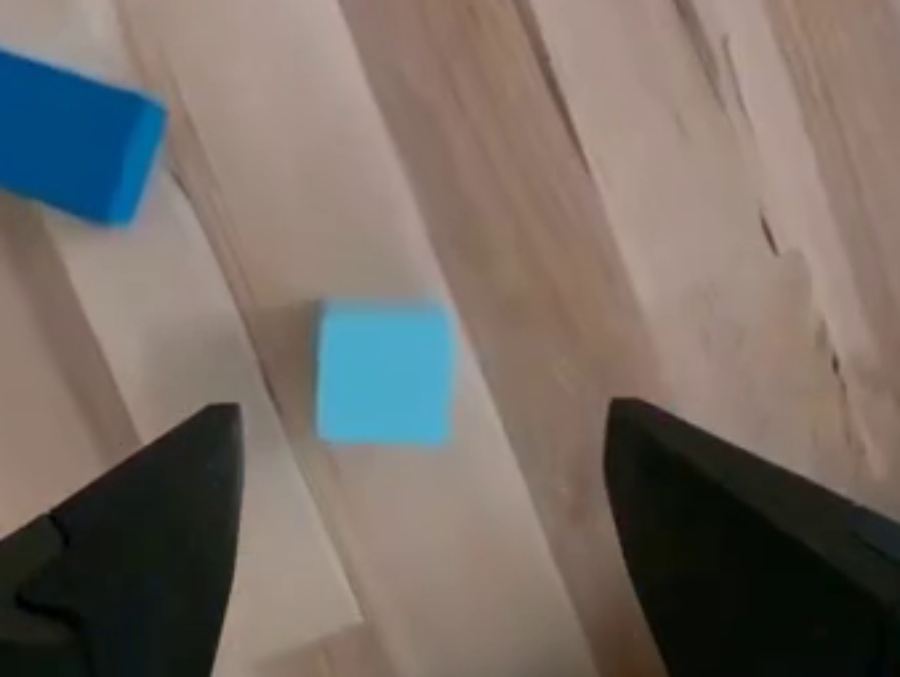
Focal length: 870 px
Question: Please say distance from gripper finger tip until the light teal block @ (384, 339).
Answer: The light teal block @ (384, 339) is 82 millimetres away.

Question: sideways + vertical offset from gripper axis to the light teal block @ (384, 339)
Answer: Aligning the claw with the light teal block @ (384, 339) in the end effector's frame takes 4 millimetres left and 22 millimetres down.

